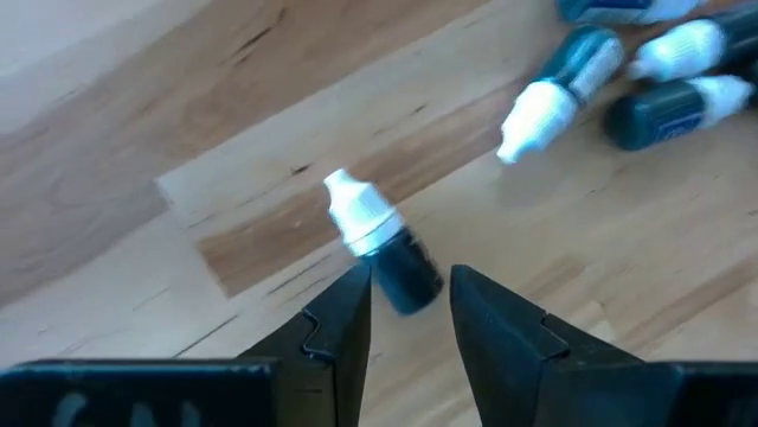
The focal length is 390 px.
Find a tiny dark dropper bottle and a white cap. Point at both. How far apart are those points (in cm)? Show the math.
Tiny dark dropper bottle: at (380, 241), depth ≈ 11.5 cm
White cap: at (367, 218), depth ≈ 11.5 cm
Difference across the image ≈ 0.8 cm
Depth difference = 11.5 − 11.5 = 0.0 cm
Total distance = √(difference across the image² + depth difference²) = √(0.8² + 0.0²) = 0.8 cm
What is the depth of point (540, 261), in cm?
13.9
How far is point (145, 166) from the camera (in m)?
0.12
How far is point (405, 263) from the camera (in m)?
0.12
